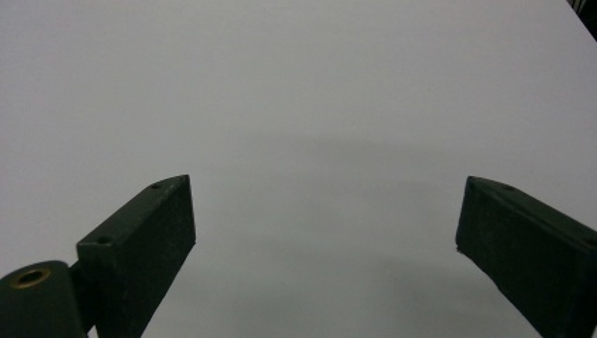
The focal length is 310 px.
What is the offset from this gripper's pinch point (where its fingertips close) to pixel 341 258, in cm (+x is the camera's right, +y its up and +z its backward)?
(0.9, -3.0, -1.1)

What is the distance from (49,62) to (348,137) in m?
0.234

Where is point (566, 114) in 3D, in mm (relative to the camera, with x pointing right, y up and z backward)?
(145, 29, -164)

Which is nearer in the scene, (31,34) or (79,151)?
(79,151)

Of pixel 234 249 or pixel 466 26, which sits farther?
pixel 466 26

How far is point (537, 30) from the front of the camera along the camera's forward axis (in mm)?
219

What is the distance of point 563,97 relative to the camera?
17.3 centimetres

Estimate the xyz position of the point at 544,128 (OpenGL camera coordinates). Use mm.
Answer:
(129, 21, -159)

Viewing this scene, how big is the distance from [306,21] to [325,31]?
0.023 metres

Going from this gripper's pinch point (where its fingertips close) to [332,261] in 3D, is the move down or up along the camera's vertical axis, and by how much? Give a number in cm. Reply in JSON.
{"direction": "down", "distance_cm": 3.1}

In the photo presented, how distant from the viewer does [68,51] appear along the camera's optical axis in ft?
0.786

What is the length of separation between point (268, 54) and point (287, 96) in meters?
0.051

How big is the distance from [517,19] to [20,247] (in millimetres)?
338

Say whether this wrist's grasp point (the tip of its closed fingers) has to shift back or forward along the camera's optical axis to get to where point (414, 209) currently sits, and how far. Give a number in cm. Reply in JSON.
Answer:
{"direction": "forward", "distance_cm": 2.2}

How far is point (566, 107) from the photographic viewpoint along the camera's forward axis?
16.8 cm

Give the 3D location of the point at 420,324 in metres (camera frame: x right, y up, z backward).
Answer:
(0.043, -0.055, -0.107)

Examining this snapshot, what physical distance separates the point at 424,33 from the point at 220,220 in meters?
0.198

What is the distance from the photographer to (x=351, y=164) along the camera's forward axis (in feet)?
0.500

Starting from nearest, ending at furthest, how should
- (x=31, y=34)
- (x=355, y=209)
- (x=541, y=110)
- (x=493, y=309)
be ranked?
(x=493, y=309)
(x=355, y=209)
(x=541, y=110)
(x=31, y=34)

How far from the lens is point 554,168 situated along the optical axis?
14.3 centimetres

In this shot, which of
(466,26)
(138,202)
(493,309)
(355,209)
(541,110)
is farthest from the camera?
(466,26)

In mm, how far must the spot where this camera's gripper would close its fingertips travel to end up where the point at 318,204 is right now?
29

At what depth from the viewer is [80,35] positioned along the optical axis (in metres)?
0.255

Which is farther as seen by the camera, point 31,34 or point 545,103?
point 31,34

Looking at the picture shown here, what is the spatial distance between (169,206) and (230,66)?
15.7 centimetres

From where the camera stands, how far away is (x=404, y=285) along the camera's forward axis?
115mm

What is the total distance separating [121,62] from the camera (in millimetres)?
224
